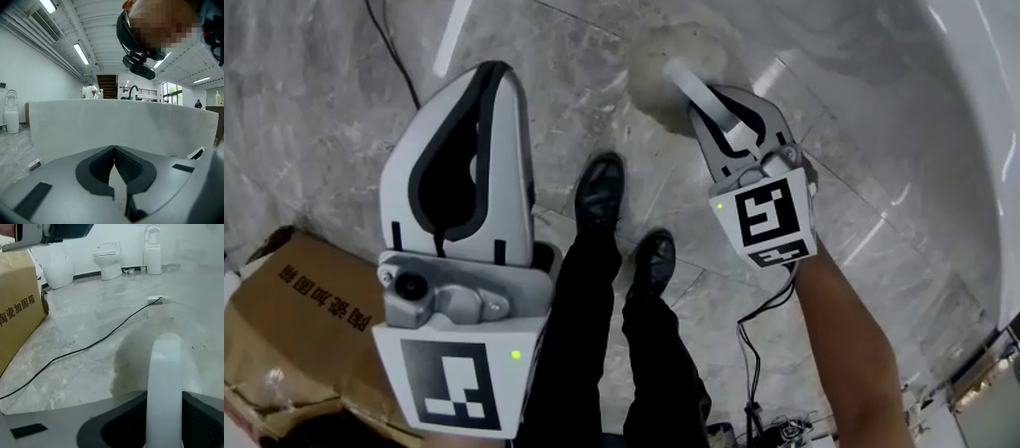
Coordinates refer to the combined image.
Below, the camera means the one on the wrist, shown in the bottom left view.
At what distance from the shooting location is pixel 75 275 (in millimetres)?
2905

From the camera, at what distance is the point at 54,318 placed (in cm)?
111.2

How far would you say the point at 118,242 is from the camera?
7.121ft

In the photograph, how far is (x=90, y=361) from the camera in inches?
23.20

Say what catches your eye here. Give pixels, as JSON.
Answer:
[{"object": "white curved handle", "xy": [165, 396]}]

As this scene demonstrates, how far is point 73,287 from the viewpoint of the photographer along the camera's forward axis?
2072 millimetres

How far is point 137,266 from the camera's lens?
2.55m

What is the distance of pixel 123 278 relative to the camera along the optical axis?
78.38 inches

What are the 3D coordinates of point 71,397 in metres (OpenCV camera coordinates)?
(-0.157, 0.216, 0.464)

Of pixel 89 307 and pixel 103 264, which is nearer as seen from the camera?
pixel 89 307

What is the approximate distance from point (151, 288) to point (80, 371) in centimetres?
113.2

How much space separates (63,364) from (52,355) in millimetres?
126

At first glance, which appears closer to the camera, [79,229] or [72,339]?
[79,229]

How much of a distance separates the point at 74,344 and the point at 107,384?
1.151 ft

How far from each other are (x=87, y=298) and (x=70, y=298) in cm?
25.5

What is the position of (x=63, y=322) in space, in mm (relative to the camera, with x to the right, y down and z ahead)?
(-357, -91, 989)

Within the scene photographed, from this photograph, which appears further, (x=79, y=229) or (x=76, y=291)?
(x=76, y=291)

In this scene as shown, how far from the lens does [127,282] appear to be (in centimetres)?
170.0
